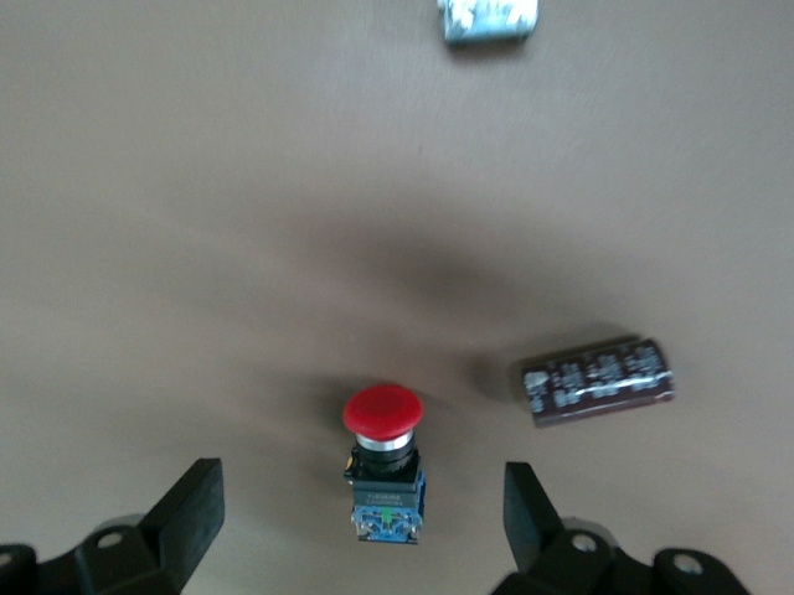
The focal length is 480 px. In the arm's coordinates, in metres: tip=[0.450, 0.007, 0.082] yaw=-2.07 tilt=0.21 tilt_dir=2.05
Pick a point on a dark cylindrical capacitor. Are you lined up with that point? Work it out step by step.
Dark cylindrical capacitor: pixel (598, 378)
Going straight down, the gripper lands at: (397, 366)
Error right in the image ≈ 0.093 m
Error up in the image ≈ 0.009 m, after correcting for the viewing angle (in raw pixels, the point is below the landing spot)
Image right, in the arm's axes = (cos(yaw), sin(yaw)) = (cos(-2.07), sin(-2.07)) = (-0.479, -0.878)
Image up, in the arm's axes = (-sin(yaw), cos(yaw)) = (0.878, -0.479)
Move = error right × image right + error up × image up = 0.093 × (-0.479, -0.878) + 0.009 × (0.878, -0.479) = (-0.037, -0.086) m
Target = tip + move = (0.450, 0.007) + (-0.037, -0.086) = (0.413, -0.079) m
Distance to move = √((-0.037)² + (-0.086)²) = 0.094 m
Lined up (within 0.02 m)? 0.094 ≥ 0.02, so no
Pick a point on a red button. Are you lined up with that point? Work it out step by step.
Red button: pixel (383, 428)
Going straight down, the gripper lands at: (397, 366)
Error right in the image ≈ -0.003 m
Error up in the image ≈ -0.017 m
Image right, in the arm's axes = (cos(yaw), sin(yaw)) = (cos(-2.07), sin(-2.07)) = (-0.479, -0.878)
Image up, in the arm's axes = (-sin(yaw), cos(yaw)) = (0.878, -0.479)
Move = error right × image right + error up × image up = -0.003 × (-0.479, -0.878) + (-0.017) × (0.878, -0.479) = (-0.013, 0.011) m
Target = tip + move = (0.450, 0.007) + (-0.013, 0.011) = (0.437, 0.018) m
Distance to move = √((-0.013)² + 0.011²) = 0.017 m
Lined up (within 0.02 m)? 0.017 < 0.02, so yes
